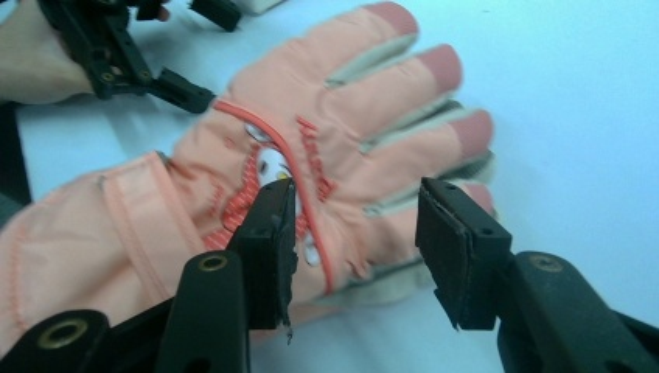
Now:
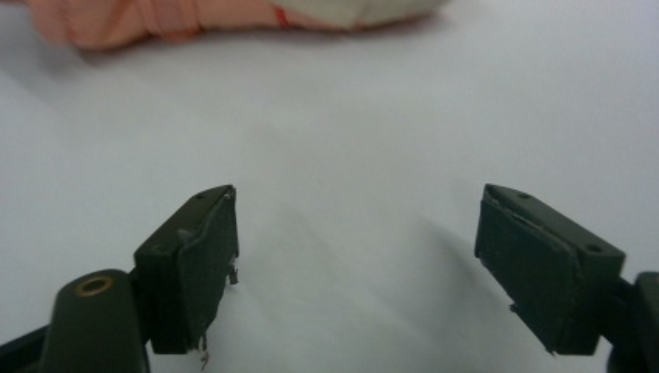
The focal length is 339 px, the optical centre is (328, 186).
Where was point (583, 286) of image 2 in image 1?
on the gripper
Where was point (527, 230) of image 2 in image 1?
on the gripper
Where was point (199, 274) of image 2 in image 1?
on the gripper
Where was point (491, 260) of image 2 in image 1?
on the gripper
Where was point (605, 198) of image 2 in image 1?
out of view
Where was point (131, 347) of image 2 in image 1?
on the gripper
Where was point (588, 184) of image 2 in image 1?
out of view
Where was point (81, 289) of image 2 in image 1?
on the gripper
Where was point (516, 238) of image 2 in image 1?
on the gripper
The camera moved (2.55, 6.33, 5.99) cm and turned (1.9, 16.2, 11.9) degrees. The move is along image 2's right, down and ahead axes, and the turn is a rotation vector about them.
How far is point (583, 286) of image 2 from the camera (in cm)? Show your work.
In image 1: it moves with the camera, so can't triangulate
Estimated depth ≈ 6.2 cm
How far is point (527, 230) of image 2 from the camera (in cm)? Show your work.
In image 1: it moves with the camera, so can't triangulate
Estimated depth ≈ 7.6 cm
